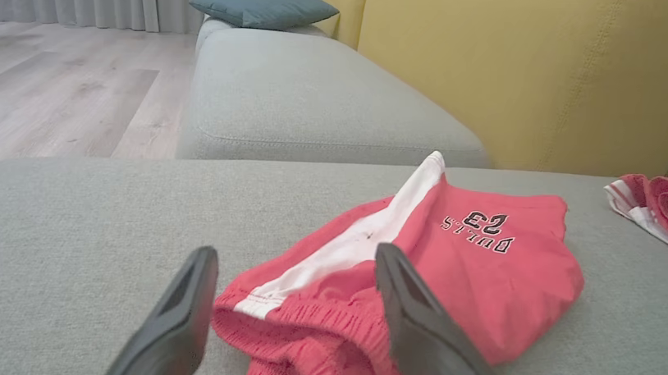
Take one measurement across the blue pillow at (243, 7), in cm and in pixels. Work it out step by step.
True size ≈ 60.1 cm
Edges: (194, 7), (334, 7)
Size in pixels = 334 − 194 = 140 px
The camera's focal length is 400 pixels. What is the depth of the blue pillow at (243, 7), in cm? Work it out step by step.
Distance = focal length × true size ÷ size in pixels = 400 × 60.1 ÷ 140 = 171.7 cm
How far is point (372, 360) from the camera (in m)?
0.173
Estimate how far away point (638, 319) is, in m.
0.283
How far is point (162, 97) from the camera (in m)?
1.861
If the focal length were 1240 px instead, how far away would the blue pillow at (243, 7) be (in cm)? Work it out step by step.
Distance = focal length × true size ÷ size in pixels = 1240 × 60.1 ÷ 140 = 532.3 cm
